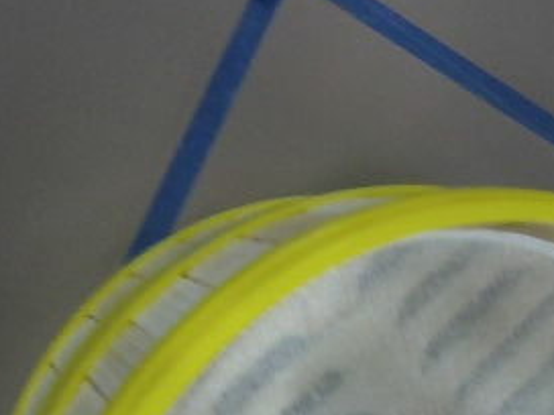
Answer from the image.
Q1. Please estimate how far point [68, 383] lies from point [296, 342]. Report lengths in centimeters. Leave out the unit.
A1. 5.8

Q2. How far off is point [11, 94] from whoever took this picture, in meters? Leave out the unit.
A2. 0.299

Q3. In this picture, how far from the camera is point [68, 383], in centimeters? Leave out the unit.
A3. 23.6

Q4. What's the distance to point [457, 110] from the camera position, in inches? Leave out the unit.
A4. 13.7

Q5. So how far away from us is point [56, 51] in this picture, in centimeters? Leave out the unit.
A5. 30.3

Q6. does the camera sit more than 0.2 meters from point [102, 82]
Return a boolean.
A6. True

